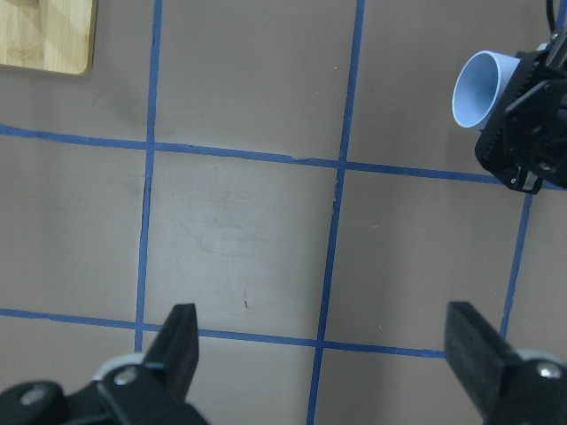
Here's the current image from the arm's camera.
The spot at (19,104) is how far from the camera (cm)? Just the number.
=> 51.0
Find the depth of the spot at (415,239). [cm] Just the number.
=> 52.6
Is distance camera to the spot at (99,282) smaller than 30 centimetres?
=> no
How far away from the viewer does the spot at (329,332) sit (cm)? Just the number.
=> 53.6
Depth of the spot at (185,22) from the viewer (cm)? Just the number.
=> 50.4
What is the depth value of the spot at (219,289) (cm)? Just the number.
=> 53.1
